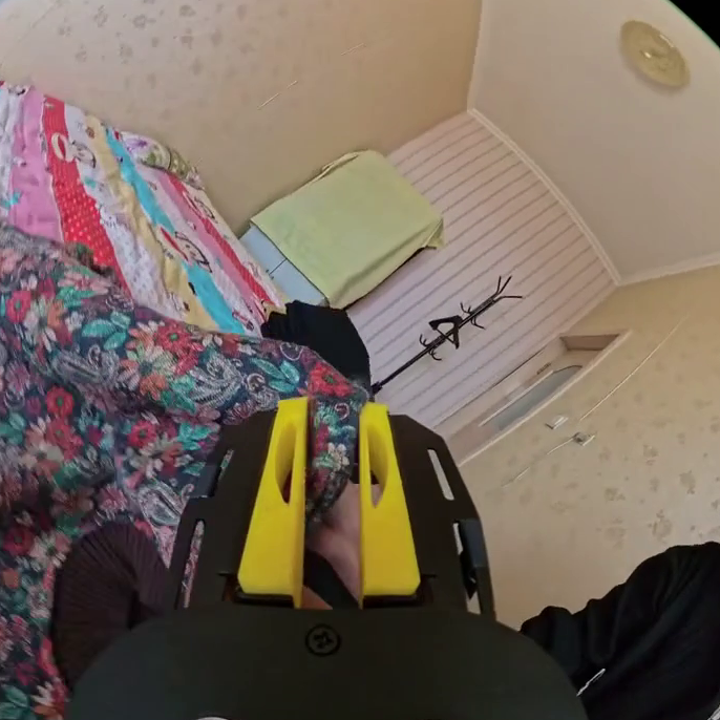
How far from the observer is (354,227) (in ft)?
6.02

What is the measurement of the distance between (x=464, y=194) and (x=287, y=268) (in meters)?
1.39

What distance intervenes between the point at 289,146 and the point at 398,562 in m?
1.98

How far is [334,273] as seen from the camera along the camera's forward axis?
184.6 centimetres

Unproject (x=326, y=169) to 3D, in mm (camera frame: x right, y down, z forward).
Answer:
(-195, -1292, 1810)

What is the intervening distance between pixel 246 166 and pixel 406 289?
4.246ft

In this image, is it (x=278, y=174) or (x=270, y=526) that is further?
(x=278, y=174)

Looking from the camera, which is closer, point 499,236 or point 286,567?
point 286,567

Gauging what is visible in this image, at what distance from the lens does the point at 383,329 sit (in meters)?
2.13

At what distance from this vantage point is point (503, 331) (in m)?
2.02

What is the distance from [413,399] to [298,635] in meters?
2.13

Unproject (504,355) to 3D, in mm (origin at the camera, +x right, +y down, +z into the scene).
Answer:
(1039, -61, 2031)

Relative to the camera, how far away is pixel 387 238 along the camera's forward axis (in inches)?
72.49

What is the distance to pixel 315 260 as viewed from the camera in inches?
72.43

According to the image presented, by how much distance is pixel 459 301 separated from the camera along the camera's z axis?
6.738 feet

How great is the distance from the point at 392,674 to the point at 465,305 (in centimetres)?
219.2

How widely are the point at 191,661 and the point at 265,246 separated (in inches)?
81.41

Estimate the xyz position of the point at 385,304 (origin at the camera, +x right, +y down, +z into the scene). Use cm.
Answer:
(18.3, -39.3, 211.9)

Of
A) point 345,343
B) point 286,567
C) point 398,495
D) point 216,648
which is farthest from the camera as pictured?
point 345,343

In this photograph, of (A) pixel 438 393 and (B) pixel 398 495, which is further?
(A) pixel 438 393

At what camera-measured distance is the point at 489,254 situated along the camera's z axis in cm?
200.3

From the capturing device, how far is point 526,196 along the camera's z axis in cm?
196.0

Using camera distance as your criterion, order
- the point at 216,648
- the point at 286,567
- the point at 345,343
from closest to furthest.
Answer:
the point at 216,648 → the point at 286,567 → the point at 345,343
